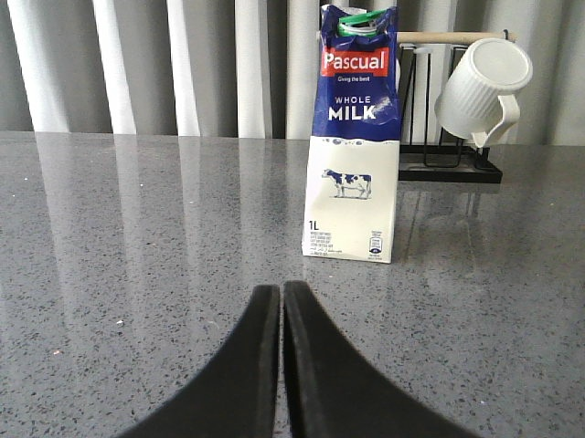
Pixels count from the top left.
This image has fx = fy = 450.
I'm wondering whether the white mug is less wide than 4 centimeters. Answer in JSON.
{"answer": false}
